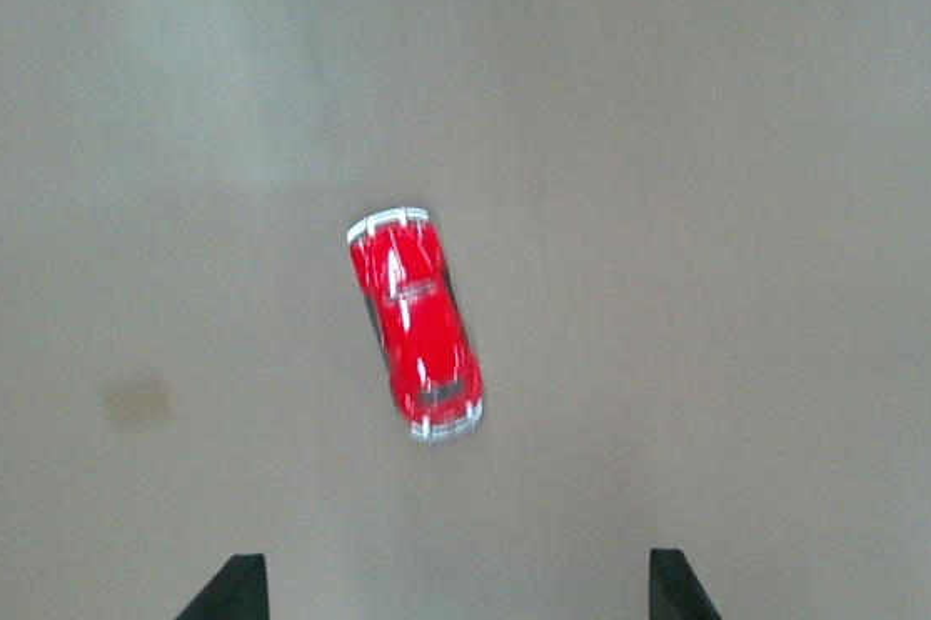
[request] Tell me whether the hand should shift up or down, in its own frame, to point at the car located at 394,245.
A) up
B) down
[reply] A)
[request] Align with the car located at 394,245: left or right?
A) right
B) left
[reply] B)
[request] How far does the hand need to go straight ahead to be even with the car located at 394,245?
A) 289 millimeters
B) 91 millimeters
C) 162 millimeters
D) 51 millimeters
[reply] C)
